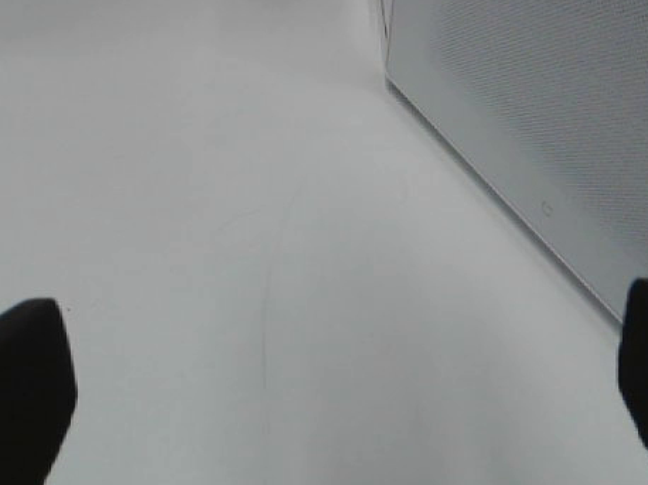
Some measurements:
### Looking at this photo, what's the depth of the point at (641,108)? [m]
0.331 metres

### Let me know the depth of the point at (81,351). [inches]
16.1 inches

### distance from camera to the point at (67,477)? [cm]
36.5 centimetres

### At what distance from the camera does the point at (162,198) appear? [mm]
482 millimetres

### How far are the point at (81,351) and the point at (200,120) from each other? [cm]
20.1 centimetres

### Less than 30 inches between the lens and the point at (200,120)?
yes

